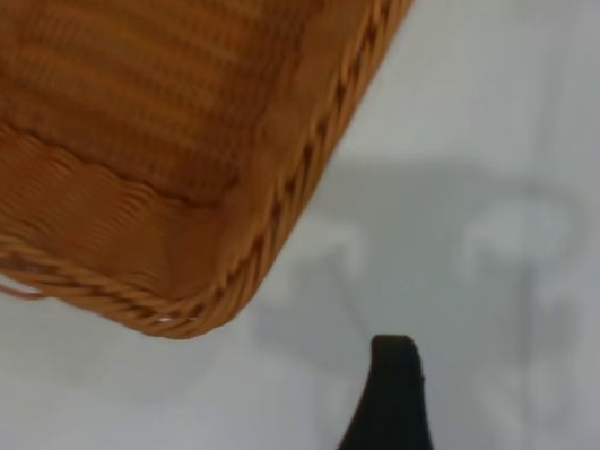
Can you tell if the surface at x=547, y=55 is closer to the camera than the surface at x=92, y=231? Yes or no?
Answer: No.
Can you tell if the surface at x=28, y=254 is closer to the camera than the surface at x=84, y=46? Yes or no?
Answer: Yes.
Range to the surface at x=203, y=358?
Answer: Estimated at 34.5cm.
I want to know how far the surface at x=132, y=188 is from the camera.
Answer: Close to 32.2cm.
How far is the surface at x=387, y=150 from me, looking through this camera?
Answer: It's 33.7cm away.
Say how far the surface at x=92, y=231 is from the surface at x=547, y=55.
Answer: Best guess: 22.4cm.
